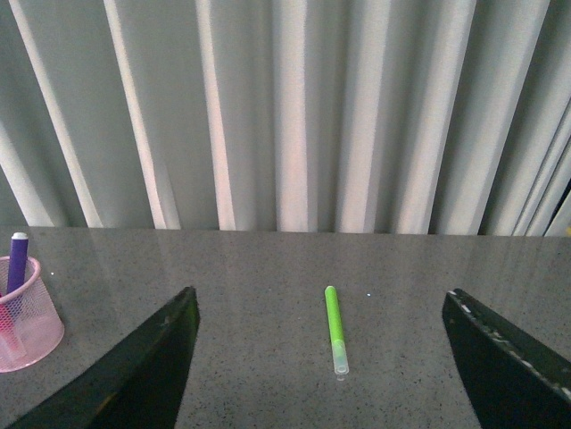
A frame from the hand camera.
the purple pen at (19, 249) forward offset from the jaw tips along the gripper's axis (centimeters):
24.5
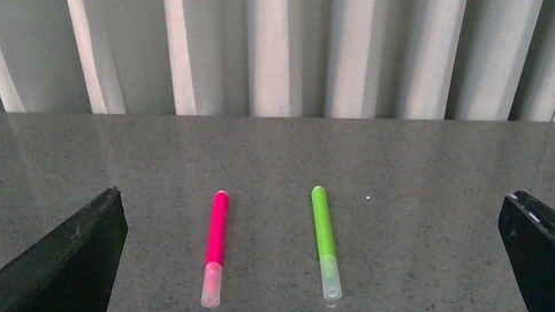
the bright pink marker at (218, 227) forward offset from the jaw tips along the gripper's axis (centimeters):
25.5
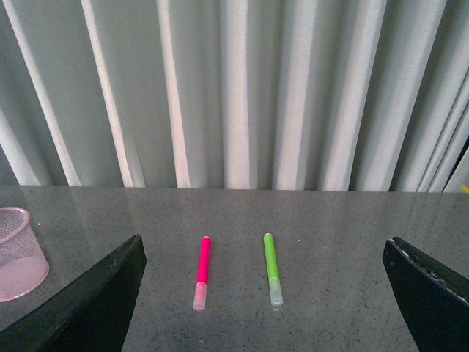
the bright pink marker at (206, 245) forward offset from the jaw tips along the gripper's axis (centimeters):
29.0
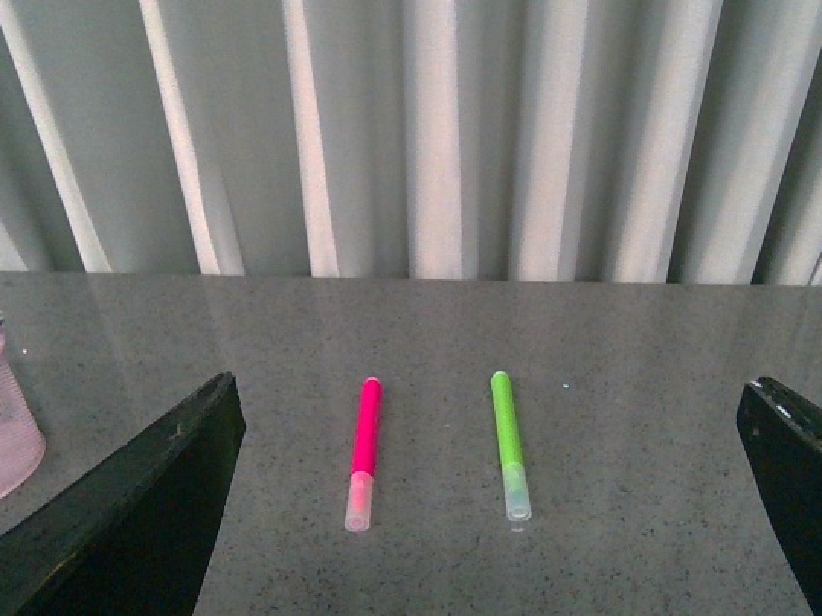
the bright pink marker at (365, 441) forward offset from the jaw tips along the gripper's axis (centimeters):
23.8
